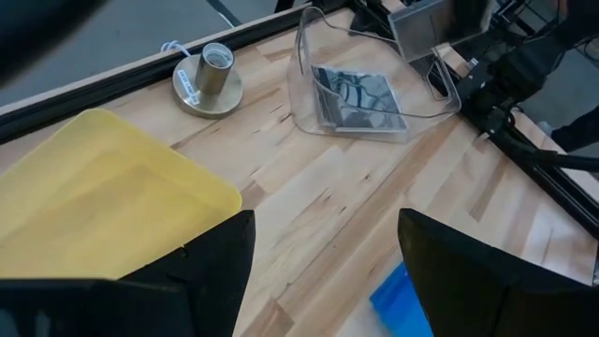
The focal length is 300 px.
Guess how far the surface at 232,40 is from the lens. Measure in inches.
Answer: 19.6 inches
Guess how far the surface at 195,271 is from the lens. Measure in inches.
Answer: 2.5 inches
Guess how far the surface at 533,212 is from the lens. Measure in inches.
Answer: 22.9 inches
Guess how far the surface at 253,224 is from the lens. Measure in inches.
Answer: 4.1 inches
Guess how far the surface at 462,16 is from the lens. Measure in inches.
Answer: 15.5 inches
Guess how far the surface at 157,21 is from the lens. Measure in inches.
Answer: 63.9 inches
